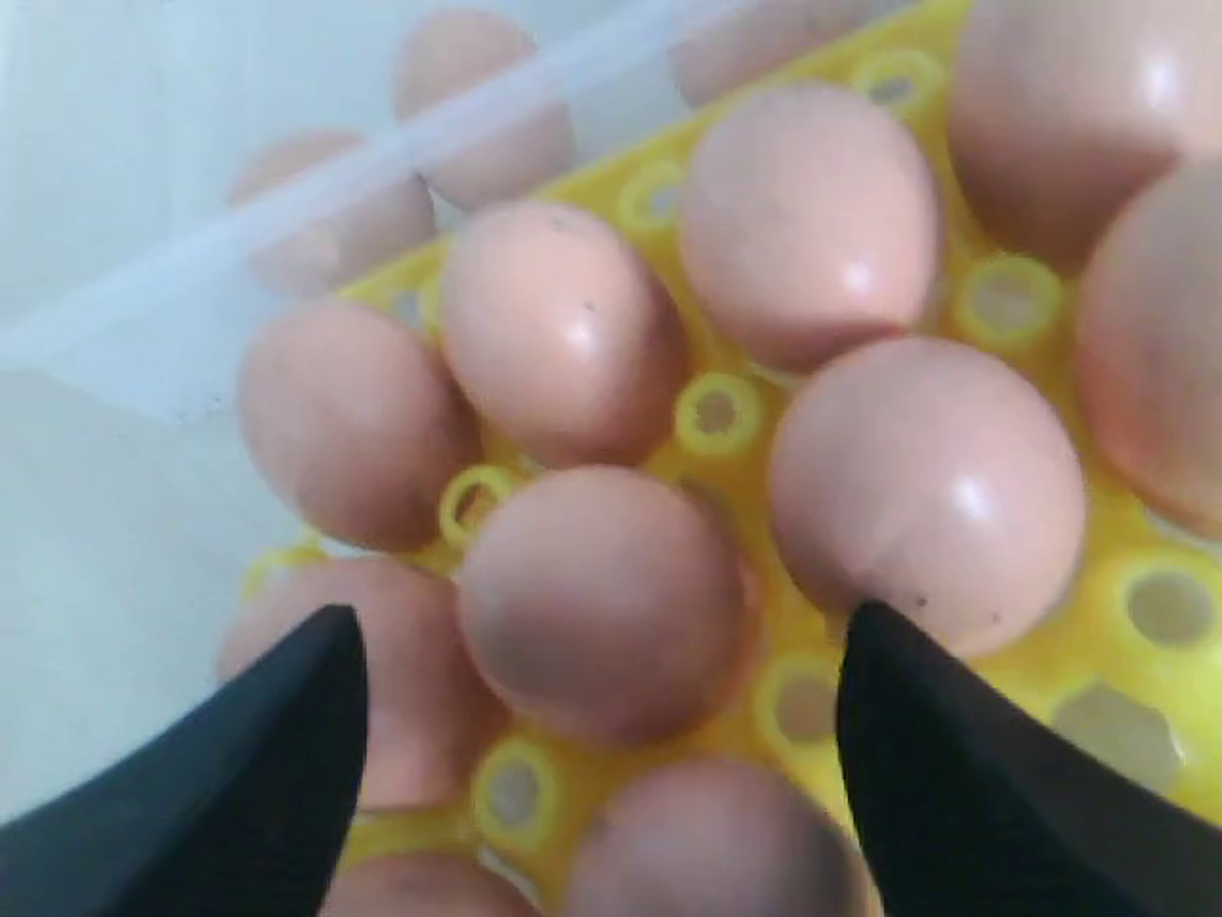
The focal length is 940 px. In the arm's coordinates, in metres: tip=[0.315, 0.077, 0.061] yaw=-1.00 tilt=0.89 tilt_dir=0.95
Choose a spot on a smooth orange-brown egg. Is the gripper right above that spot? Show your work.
Smooth orange-brown egg: pixel (602, 604)
Where the gripper would land: (627, 681)
Offset right in the image ≈ -0.003 m
Offset up in the image ≈ 0.009 m
Image right, in the arm's axes = (cos(yaw), sin(yaw)) = (cos(-1.00), sin(-1.00)) = (0.540, -0.841)
Image up, in the arm's axes = (-sin(yaw), cos(yaw)) = (0.841, 0.540)
Move = offset right * image right + offset up * image up = -0.003 * (0.540, -0.841) + 0.009 * (0.841, 0.540) = (0.006, 0.007) m
New position = tip + move = (0.315, 0.077) + (0.006, 0.007) = (0.321, 0.084) m
Length of the move = sqrt(0.006^2 + 0.007^2) = 0.009 m
Lined up (within 0.02 m)? 0.009 < 0.02, so yes
